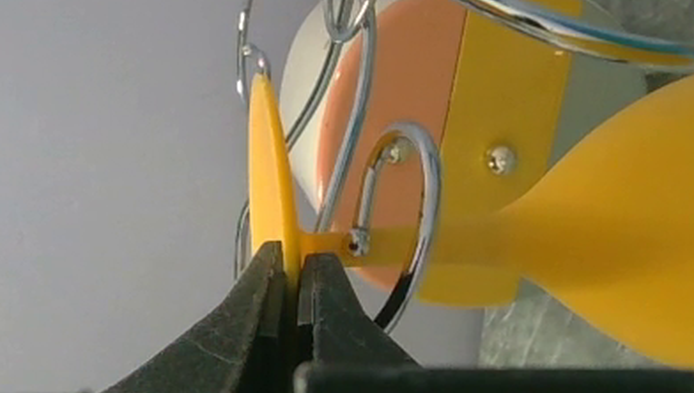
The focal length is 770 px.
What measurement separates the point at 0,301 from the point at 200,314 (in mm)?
180

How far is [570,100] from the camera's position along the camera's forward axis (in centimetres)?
51.5

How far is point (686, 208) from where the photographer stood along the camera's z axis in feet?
0.49

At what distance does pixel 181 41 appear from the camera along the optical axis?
703mm

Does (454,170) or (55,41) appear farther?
(55,41)

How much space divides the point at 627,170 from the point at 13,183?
0.63 meters

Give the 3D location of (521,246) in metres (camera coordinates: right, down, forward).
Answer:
(0.035, 0.010, 0.158)

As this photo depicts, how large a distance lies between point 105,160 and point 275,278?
2.016 ft

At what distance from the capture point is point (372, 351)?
0.09 meters

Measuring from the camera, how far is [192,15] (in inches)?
27.66

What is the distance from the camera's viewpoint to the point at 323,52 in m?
0.54

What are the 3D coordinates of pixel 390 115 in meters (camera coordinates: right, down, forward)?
(0.027, -0.052, 0.490)

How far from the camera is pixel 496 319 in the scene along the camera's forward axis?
0.77m

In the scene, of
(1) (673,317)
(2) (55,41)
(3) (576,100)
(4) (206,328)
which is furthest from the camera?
(2) (55,41)

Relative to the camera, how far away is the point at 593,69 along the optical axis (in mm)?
516

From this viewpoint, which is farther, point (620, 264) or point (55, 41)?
point (55, 41)

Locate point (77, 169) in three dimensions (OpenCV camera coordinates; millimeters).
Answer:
(-244, -25, 689)

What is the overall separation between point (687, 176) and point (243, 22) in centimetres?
60.5

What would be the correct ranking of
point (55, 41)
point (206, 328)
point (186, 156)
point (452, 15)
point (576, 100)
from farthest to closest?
point (186, 156), point (55, 41), point (576, 100), point (452, 15), point (206, 328)

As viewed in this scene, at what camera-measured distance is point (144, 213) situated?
71.3cm

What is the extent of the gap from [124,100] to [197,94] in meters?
0.07

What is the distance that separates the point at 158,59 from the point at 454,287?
34.9 cm

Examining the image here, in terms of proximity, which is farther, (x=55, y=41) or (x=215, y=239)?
(x=215, y=239)
